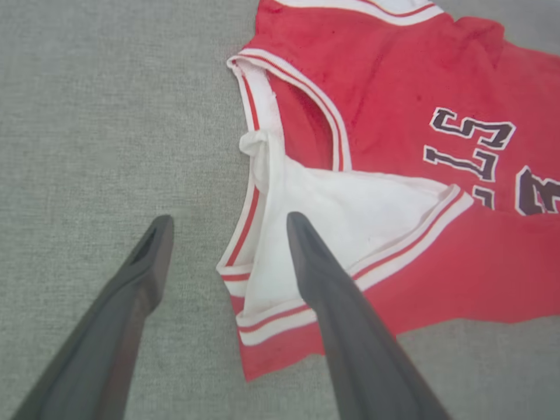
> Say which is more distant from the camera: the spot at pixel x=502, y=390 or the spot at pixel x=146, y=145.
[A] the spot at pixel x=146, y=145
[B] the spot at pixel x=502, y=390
B
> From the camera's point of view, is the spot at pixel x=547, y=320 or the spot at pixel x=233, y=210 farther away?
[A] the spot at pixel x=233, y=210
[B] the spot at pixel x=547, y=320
B
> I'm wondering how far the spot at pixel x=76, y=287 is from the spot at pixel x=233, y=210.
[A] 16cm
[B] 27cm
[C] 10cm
C
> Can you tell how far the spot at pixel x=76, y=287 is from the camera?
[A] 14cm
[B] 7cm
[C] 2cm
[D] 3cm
A
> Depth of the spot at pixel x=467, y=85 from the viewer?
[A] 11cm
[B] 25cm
B
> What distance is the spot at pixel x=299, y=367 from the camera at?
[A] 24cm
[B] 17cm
B
